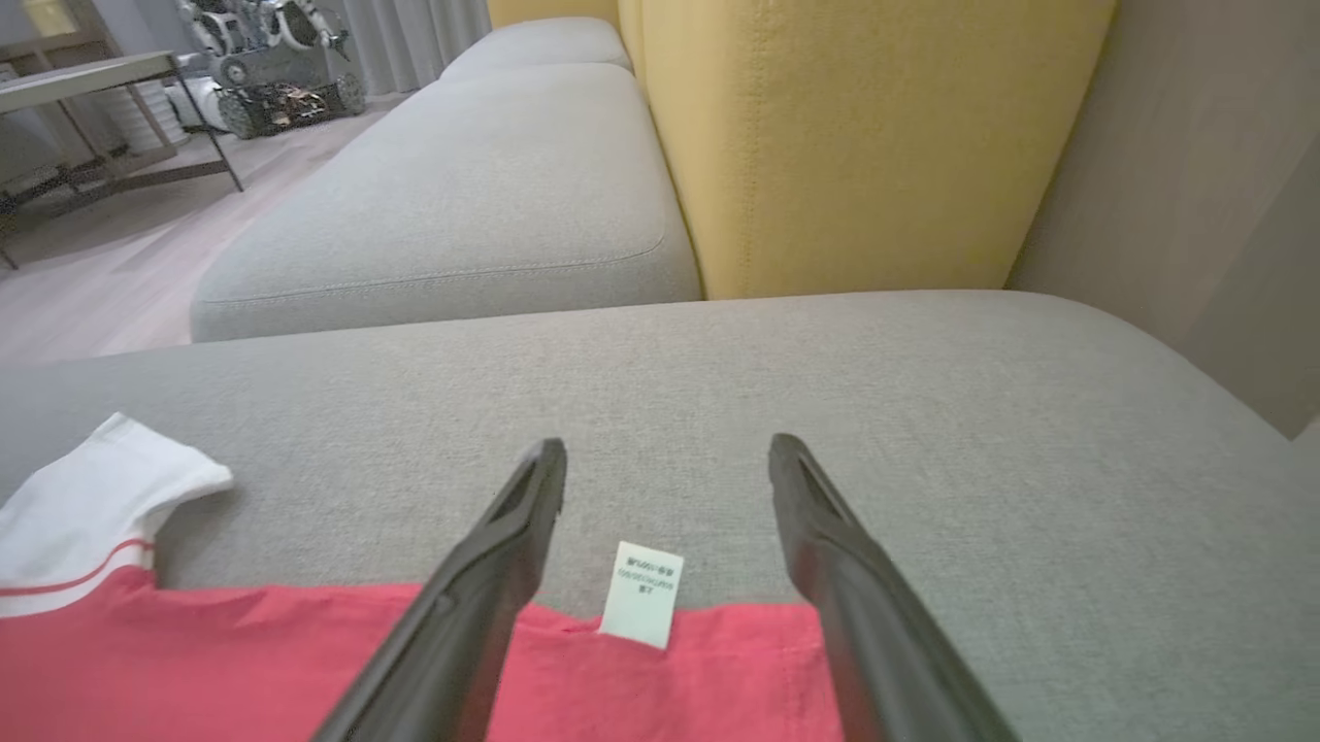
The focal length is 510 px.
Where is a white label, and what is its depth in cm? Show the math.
Pixel: (648, 570)
Edge pixels: (633, 639), (653, 549)
Size in the image = sqrt((653 - 633)^2 + (639 - 549)^2) = 92 px
Real size: about 3.5 cm
Depth = focal length * real size / size in the image = 510 * 3.5 / 92 = 19.4 cm
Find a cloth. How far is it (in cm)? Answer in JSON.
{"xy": [139, 663], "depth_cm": 17.7}
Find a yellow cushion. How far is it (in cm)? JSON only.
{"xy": [863, 116], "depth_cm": 39.3}
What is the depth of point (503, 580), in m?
0.078
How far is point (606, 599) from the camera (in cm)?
19.4
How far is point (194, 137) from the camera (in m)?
2.616
